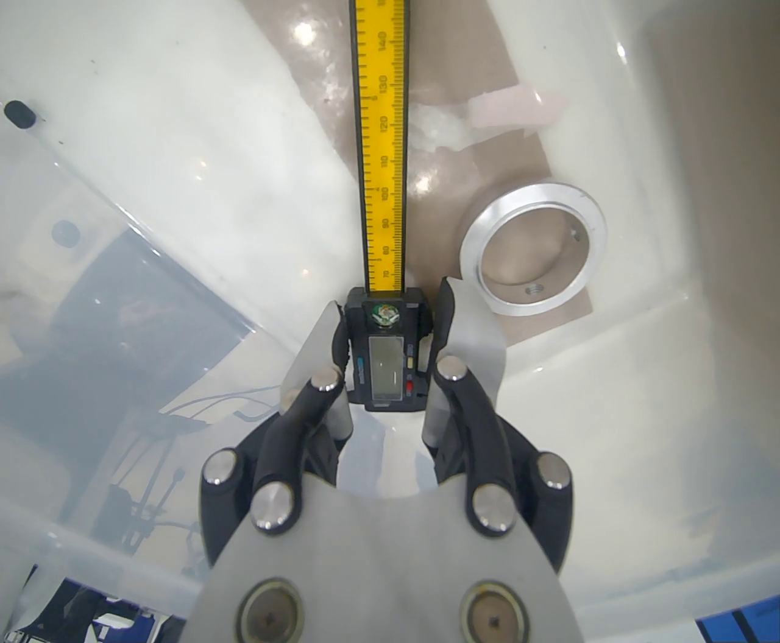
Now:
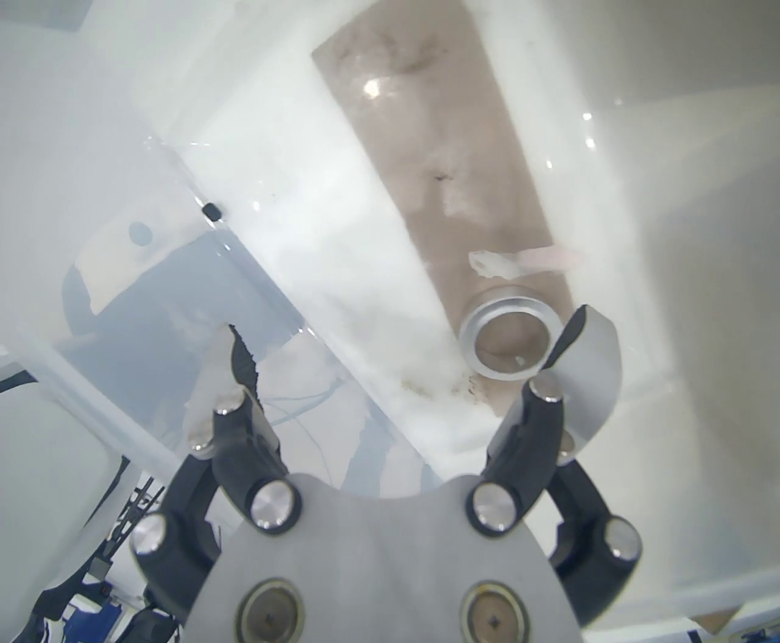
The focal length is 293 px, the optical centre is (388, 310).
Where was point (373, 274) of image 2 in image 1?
[267, 173]
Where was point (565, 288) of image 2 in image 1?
[544, 159]
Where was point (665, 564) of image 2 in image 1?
[675, 502]
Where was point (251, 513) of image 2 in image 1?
on the gripper
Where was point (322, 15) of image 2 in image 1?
out of view
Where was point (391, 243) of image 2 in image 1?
[280, 117]
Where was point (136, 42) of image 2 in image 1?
out of view
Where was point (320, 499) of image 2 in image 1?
on the gripper
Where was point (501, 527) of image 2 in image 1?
on the gripper
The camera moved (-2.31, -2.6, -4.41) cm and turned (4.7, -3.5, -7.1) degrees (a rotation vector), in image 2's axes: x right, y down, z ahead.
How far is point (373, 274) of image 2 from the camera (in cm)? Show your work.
In image 1: (267, 173)
Lens distortion: small
With the camera's turn undone = (267, 173) rotated by (-4.7, 3.5, 7.1) degrees = (306, 192)
Parallax in y = 192 − 274 = -82 px
Pixels from centre = 192 − 310 = -118 px
Depth = (focal length × move down − pixels from centre × move ahead) / parallax = (293 × (-2.6) − (-118) × (-4.41)) / (-82) = (-761.8 − 520.38) / (-82) = -1282.18 / (-82) = 15.6 cm
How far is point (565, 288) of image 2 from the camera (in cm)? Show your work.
In image 1: (544, 159)
Lens distortion: small
With the camera's turn undone = (544, 159) rotated by (-4.7, 3.5, 7.1) degrees = (578, 205)
Parallax in y = 205 − 288 = -83 px
Pixels from centre = 205 − 310 = -105 px
Depth = (focal length × move down − pixels from centre × move ahead) / parallax = (293 × (-2.6) − (-105) × (-4.41)) / (-83) = (-761.8 − 463.05) / (-83) = -1224.85 / (-83) = 14.8 cm
